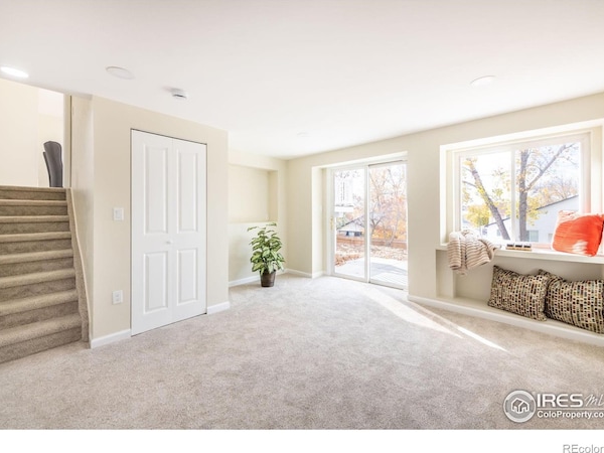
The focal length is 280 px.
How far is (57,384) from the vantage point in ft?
6.72

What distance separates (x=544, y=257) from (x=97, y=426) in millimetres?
4030

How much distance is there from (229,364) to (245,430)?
0.76m

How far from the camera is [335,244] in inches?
215

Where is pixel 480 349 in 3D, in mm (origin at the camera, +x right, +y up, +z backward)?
(1630, -1125, -2506)

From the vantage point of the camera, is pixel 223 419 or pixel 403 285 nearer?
pixel 223 419

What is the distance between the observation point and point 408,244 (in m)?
3.95

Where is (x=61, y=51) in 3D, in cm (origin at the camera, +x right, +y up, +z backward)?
(-163, 118, -189)

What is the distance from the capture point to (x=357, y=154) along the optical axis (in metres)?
4.53

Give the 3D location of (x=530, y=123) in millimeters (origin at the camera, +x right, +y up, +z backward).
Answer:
(2410, 1091, -2897)

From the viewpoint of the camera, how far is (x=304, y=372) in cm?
216

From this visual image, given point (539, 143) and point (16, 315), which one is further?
point (539, 143)

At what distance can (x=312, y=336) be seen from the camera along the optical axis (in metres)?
2.80

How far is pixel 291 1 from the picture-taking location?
1426 mm

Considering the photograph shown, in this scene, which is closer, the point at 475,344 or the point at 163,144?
the point at 475,344

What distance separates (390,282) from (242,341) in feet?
9.24

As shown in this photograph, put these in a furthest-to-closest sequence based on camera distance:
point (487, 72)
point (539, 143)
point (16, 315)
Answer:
point (539, 143) > point (16, 315) > point (487, 72)

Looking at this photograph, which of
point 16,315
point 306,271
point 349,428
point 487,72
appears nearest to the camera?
point 349,428

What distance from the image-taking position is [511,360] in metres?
2.30

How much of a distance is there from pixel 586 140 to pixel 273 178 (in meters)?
4.54

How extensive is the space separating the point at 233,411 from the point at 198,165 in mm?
2655

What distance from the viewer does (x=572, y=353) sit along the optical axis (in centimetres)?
240

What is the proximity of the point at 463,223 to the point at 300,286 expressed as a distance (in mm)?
2656
